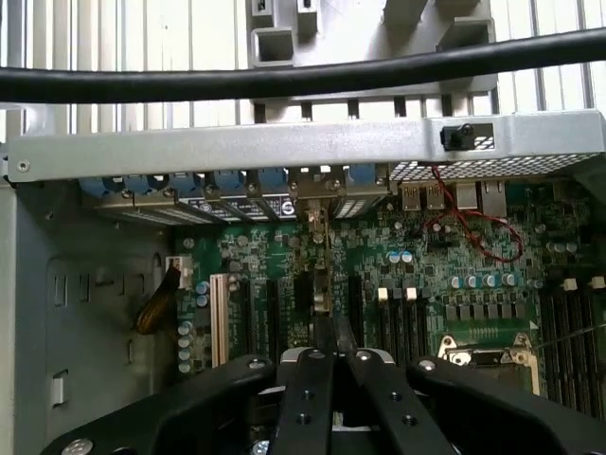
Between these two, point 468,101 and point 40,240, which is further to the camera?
point 468,101

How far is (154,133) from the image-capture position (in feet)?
0.45

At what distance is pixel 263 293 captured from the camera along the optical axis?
28.4 cm

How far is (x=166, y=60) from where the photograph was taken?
0.32 metres

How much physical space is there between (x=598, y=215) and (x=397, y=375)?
0.27 meters

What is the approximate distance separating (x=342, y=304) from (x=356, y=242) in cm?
4.8

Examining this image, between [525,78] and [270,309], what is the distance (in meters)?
0.29

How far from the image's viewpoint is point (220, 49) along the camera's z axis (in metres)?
0.32

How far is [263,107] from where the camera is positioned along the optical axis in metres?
0.31

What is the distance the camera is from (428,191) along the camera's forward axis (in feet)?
0.89

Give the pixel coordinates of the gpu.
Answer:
(322, 285)

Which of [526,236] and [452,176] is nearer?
[452,176]

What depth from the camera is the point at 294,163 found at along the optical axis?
0.445ft

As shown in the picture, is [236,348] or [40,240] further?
[236,348]

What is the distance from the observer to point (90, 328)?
18.6 cm

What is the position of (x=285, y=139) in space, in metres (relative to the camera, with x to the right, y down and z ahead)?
(-0.006, -0.034, 0.136)

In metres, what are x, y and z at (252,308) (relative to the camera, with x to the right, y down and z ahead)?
(-0.038, 0.058, 0.281)

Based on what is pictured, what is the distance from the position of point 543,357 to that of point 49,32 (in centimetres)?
48.2
